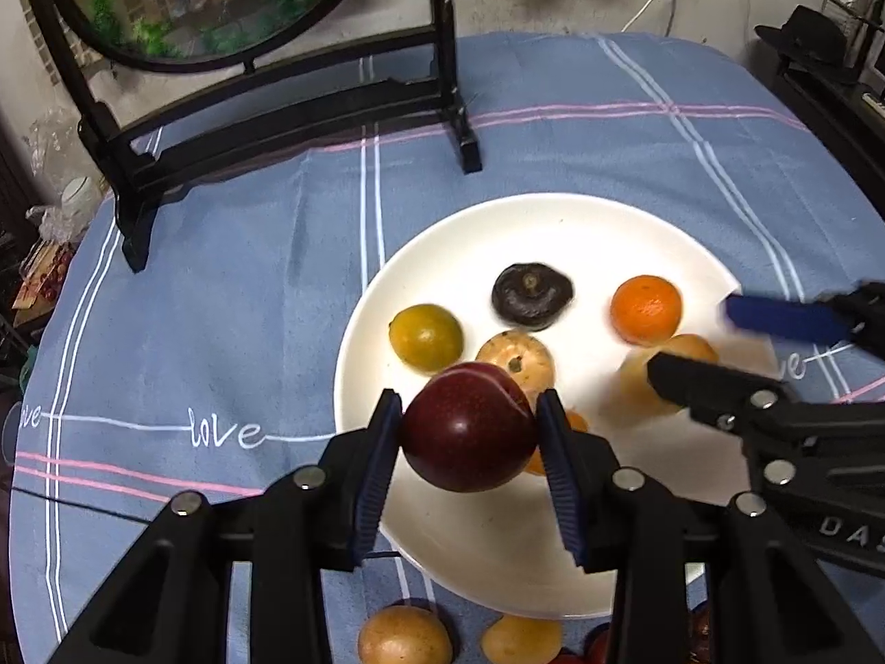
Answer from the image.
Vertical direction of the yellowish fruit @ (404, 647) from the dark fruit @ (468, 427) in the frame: down
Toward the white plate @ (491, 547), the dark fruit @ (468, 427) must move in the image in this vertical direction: down.
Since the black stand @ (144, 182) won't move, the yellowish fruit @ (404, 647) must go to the left in the image to meet it.
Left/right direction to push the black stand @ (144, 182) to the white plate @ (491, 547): right.
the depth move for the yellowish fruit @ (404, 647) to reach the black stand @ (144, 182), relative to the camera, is farther
